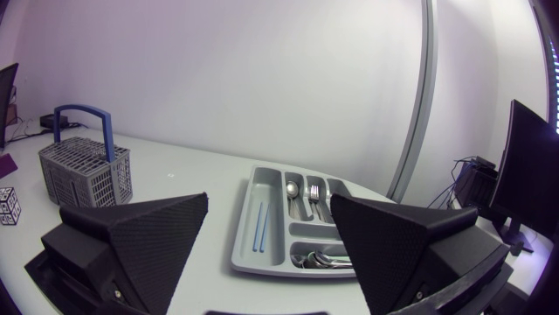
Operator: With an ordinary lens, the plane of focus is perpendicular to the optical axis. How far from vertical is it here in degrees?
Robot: about 18 deg
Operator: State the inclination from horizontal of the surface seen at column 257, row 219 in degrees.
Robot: about 2 deg
